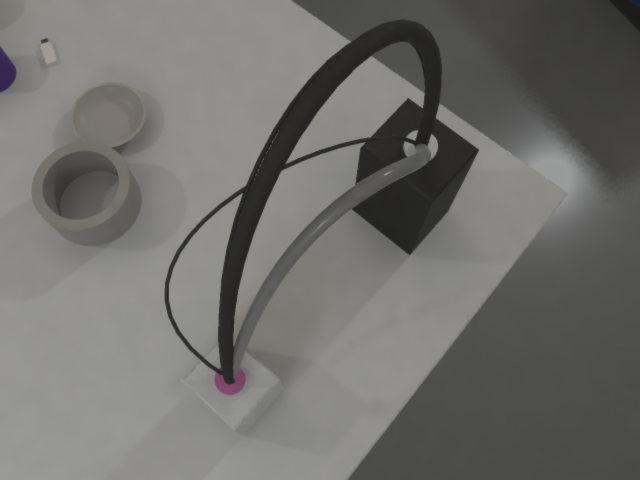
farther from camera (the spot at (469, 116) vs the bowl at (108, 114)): The spot at (469, 116).
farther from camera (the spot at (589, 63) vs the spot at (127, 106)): The spot at (589, 63).
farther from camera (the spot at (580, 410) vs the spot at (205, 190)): The spot at (580, 410).
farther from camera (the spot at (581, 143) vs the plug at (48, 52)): The spot at (581, 143).
